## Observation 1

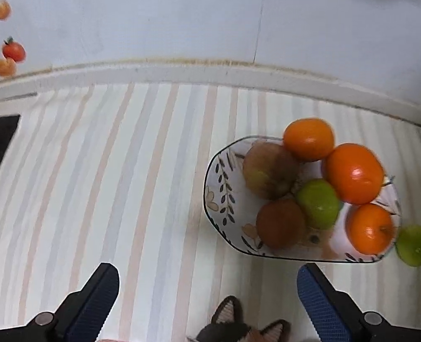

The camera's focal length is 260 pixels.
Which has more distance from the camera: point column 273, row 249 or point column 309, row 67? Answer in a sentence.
Of point column 309, row 67 and point column 273, row 249, the more distant from the viewpoint is point column 309, row 67.

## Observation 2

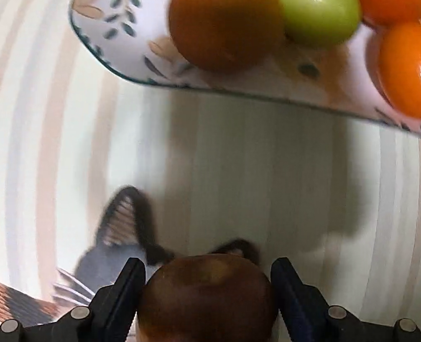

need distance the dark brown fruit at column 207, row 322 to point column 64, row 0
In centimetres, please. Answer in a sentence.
Measured in 3D, the distance from the dark brown fruit at column 207, row 322 to point column 64, row 0 is 21.7 centimeters.

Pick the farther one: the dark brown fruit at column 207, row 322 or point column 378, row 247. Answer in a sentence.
Between the dark brown fruit at column 207, row 322 and point column 378, row 247, the more distant from the lens is point column 378, row 247.

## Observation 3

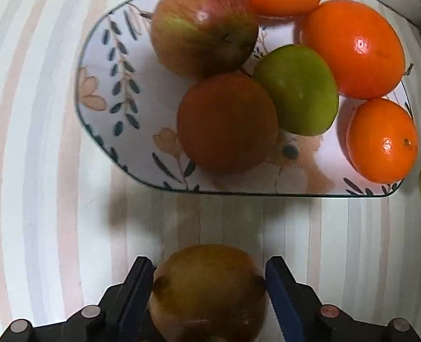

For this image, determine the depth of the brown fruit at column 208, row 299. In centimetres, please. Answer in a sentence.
The depth of the brown fruit at column 208, row 299 is 9.1 centimeters.

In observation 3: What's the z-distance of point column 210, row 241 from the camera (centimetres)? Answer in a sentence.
Looking through the camera, point column 210, row 241 is about 15.8 centimeters away.

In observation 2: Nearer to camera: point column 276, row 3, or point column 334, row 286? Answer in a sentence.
From the camera's viewpoint, the closer of point column 276, row 3 and point column 334, row 286 is point column 276, row 3.

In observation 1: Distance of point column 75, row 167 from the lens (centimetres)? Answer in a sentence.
The camera is separated from point column 75, row 167 by 33.7 centimeters.

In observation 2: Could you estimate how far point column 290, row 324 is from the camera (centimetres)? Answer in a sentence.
Along the camera's viewing axis, point column 290, row 324 is 7.4 centimeters out.

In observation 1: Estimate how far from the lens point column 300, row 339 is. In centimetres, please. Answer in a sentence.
Relative to the camera, point column 300, row 339 sits at a depth of 23.3 centimeters.

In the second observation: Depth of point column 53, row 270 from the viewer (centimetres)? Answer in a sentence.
The distance between the camera and point column 53, row 270 comes out to 12.3 centimeters.

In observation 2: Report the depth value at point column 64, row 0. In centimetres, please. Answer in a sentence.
From the lens, point column 64, row 0 is about 13.6 centimeters away.

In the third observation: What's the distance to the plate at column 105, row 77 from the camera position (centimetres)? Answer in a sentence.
The distance between the camera and the plate at column 105, row 77 comes out to 14.3 centimeters.

